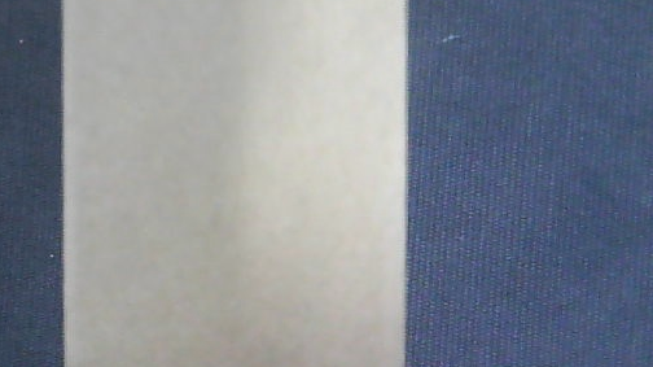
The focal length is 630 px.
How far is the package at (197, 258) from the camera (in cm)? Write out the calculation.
Real span: about 5.0 cm
Edge pixels: (64, 258), (404, 258)
Span in pixels = 404 - 64 = 340 px
Depth = focal length * real span / span in pixels = 630 * 5.0 / 340 = 9.3 cm
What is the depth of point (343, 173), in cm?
9.4
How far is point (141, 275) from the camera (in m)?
0.093
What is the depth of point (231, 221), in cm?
9.3
